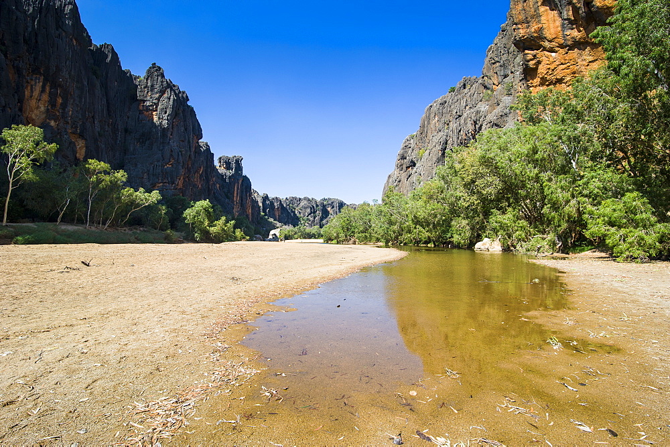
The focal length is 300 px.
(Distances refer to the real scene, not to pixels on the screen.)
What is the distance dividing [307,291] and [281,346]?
5913 mm

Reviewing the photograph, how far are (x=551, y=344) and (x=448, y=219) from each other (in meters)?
41.9

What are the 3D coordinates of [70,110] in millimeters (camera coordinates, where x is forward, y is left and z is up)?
(72938, 64115, 27304)

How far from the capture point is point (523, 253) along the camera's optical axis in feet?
96.2

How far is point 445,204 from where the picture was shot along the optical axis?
45.5 m

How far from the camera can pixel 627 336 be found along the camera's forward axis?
5797 mm

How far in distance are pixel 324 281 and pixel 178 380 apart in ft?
32.6

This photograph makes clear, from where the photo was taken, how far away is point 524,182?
29.5 meters

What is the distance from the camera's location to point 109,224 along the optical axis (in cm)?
5353

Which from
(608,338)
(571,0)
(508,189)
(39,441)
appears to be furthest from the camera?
(571,0)

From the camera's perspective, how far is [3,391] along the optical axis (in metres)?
3.67

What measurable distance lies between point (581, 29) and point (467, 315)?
5926 centimetres

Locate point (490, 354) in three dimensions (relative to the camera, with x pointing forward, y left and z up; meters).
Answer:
(5.13, -2.66, -2.24)

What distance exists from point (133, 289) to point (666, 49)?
27.1 metres

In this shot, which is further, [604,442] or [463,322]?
[463,322]

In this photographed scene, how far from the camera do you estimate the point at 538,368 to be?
457 cm

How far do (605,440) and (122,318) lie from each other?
27.9ft

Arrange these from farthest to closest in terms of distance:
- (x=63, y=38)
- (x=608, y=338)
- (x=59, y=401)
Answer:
(x=63, y=38)
(x=608, y=338)
(x=59, y=401)

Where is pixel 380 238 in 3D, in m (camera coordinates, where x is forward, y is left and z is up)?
(67.44, -10.14, -3.31)

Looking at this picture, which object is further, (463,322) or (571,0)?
(571,0)

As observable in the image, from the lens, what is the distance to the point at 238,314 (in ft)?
25.7

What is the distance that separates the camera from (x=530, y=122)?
4209cm

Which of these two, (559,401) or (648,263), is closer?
(559,401)
